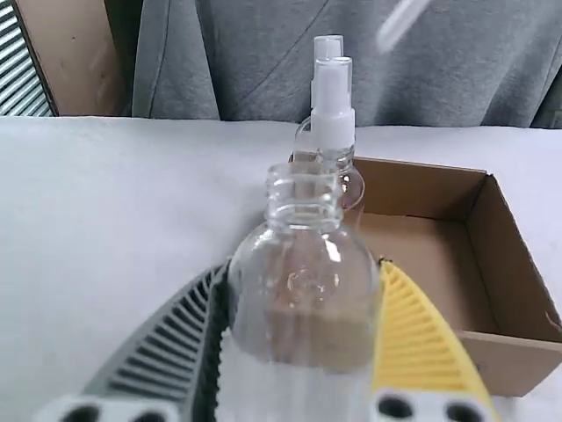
Estimate how far from the lens the cardboard box seen at (502,255) is. In m, please. Round it. -> I'd estimate 0.29 m.
which one is more distant the surface at (6,389) or the surface at (380,205) -> The surface at (380,205) is deeper.
Does the surface at (421,212) sit beyond the 0.2 m mark from the camera? Return a boolean. -> true
distance from camera to the surface at (551,294)? In m, please. Round it. -> Its depth is about 0.31 m.
